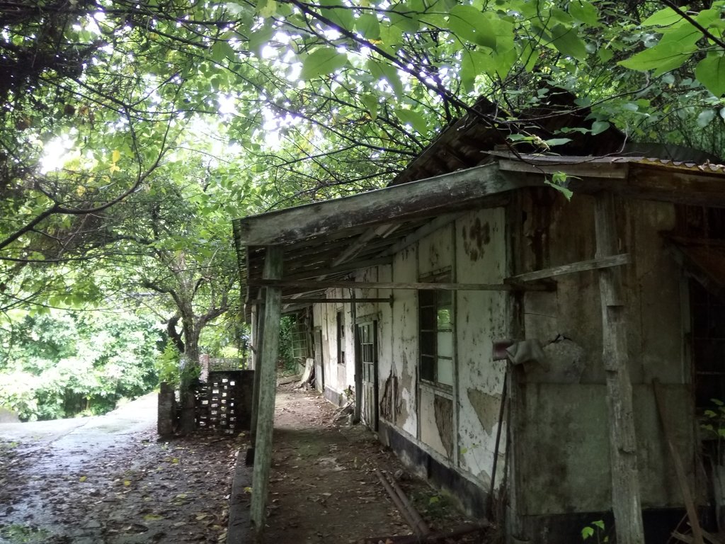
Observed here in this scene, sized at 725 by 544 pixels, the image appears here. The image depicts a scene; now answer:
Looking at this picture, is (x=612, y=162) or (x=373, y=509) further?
(x=373, y=509)

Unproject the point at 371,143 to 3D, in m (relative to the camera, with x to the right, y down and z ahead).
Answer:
(0.15, -2.20, 9.30)

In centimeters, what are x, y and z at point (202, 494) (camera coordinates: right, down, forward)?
(-210, 291, 711)

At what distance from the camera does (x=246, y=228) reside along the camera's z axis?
407cm

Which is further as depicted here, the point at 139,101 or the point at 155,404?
the point at 155,404

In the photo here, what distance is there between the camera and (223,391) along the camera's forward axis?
10.9 m

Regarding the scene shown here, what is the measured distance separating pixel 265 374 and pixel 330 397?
11137mm

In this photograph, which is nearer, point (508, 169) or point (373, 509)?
point (508, 169)

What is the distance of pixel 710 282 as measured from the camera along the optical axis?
14.8ft

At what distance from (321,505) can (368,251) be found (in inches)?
139

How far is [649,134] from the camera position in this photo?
648 cm

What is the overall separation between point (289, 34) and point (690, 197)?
316 cm

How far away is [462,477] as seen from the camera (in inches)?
229

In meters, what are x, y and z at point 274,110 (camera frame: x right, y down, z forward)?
(-1.12, -2.05, 6.86)

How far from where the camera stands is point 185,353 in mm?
14117

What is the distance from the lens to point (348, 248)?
6.18 metres

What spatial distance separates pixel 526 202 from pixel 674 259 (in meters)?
1.47

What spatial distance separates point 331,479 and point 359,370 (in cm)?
400

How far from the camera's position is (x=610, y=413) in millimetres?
3623

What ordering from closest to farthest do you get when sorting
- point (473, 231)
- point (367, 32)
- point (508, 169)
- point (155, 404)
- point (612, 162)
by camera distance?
1. point (367, 32)
2. point (612, 162)
3. point (508, 169)
4. point (473, 231)
5. point (155, 404)

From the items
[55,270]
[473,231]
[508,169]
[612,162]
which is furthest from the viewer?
[55,270]

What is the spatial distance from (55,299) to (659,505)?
7.84 m

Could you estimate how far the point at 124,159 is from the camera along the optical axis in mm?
7203
